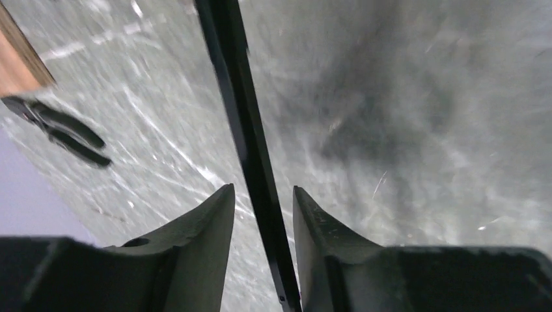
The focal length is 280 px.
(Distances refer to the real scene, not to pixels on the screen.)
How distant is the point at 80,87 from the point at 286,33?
213 millimetres

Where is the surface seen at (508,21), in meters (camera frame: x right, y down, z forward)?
(0.074, -0.043, 0.089)

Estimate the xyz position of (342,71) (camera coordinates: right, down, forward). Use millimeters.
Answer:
(30, -38, 124)

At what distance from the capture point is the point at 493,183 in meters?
0.120

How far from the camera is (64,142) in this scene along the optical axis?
0.318m

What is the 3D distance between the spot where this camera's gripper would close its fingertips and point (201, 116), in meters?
0.074

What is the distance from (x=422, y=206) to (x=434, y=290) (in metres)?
0.129

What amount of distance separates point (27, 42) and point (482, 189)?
0.348 meters

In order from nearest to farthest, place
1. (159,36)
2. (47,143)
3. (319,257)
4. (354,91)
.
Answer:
(319,257)
(354,91)
(159,36)
(47,143)

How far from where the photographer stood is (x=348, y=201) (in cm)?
16.9

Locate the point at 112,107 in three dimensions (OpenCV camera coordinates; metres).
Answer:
(-0.139, -0.043, 0.238)

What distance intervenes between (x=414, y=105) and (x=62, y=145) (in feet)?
1.204

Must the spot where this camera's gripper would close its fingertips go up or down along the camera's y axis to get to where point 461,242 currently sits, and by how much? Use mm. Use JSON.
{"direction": "down", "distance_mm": 27}

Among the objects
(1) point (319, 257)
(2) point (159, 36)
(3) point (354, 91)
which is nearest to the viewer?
(1) point (319, 257)

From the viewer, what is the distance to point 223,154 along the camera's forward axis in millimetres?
201

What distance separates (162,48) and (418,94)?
144mm

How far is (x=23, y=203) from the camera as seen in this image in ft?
1.563

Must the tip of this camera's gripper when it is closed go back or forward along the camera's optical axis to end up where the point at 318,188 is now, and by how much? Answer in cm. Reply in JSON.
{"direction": "forward", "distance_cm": 2.5}

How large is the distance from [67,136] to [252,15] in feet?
0.988

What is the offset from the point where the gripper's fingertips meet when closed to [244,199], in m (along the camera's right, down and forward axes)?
(-0.018, 0.015, 0.072)

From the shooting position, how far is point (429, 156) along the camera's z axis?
0.418ft

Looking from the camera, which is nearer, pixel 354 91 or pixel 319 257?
pixel 319 257

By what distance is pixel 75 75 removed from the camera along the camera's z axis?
23.7cm

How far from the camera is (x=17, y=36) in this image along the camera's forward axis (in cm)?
23.6

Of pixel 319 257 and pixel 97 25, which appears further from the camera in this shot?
pixel 97 25

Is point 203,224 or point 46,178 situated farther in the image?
point 46,178

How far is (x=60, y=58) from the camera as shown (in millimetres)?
233
